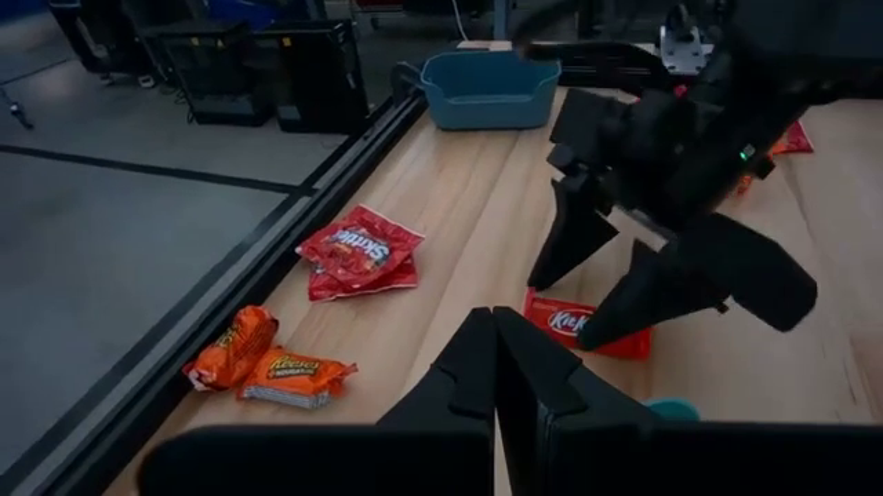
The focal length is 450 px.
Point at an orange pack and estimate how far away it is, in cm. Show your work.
Position in the image: (293, 372)
Edges: (293, 405), (301, 356)
Span in the image = √((301 - 293)² + (405 - 356)²) = 50 px
Real span ≈ 2.8 cm
Depth = focal length × real span / span in the image = 450 × 2.8 / 50 = 25.2 cm
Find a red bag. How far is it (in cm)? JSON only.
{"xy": [362, 248], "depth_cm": 34.4}
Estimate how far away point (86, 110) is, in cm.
313.1
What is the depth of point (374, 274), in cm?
32.9
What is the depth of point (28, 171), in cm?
247.3
